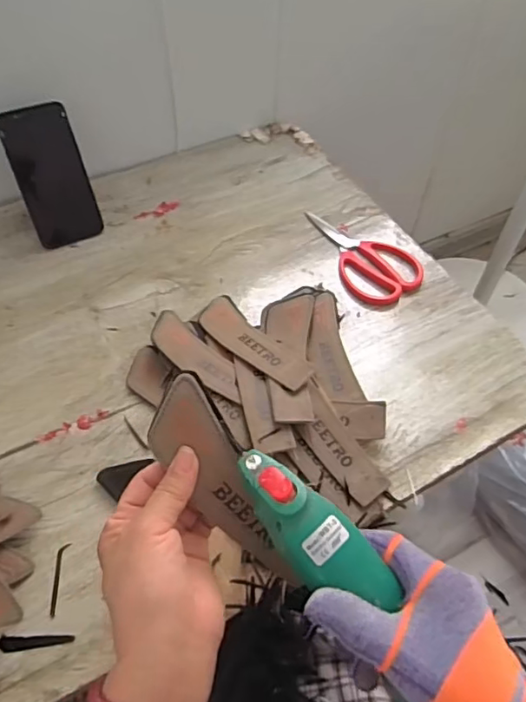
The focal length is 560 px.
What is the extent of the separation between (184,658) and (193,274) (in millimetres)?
478

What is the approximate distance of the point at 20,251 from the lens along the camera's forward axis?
72.1cm

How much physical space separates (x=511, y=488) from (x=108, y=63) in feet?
3.033

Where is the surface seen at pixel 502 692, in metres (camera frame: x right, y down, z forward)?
(0.120, 0.171, 0.296)

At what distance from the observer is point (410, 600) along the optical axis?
0.318 meters

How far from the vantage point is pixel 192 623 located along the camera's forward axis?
309 mm

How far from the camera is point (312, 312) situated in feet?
2.069

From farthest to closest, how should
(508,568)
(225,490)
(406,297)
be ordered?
(508,568), (406,297), (225,490)

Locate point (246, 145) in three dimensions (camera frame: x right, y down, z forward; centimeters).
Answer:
(-2.7, -33.0, 87.4)

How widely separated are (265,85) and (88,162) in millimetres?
301

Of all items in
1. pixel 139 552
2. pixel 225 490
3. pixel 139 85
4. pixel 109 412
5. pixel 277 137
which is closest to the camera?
pixel 139 552

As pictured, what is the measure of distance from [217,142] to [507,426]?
1.976 feet

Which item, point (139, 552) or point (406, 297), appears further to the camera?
point (406, 297)

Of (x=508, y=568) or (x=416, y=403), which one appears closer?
(x=416, y=403)

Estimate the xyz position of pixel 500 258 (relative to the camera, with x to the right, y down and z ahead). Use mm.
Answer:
(520, -205, 1217)

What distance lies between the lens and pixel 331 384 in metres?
0.597

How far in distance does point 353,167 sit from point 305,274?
0.688m

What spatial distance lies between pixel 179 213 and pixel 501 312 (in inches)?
37.97

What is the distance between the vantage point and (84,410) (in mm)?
575

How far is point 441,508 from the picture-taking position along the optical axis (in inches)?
40.91

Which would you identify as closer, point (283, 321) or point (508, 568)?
point (283, 321)

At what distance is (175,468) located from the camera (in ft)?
1.162

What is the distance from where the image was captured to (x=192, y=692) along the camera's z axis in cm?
30.4
